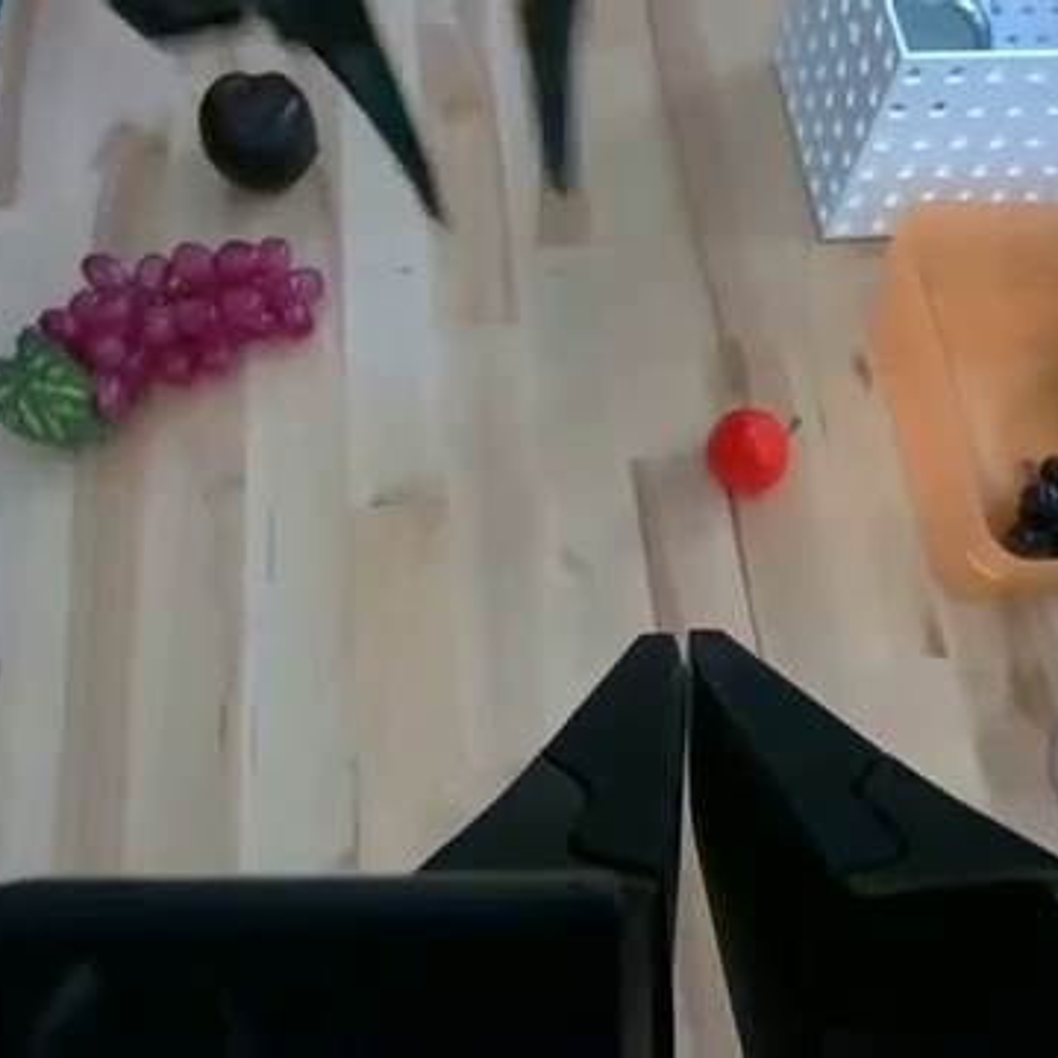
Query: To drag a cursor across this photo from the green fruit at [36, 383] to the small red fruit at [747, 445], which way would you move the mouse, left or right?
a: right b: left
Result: a: right
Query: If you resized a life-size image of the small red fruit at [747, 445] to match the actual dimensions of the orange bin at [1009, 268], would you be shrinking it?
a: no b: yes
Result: a: no
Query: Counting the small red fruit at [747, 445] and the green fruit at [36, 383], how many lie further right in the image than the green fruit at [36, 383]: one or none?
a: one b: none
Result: a: one
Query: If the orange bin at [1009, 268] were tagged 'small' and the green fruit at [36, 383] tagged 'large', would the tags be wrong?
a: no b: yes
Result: b: yes
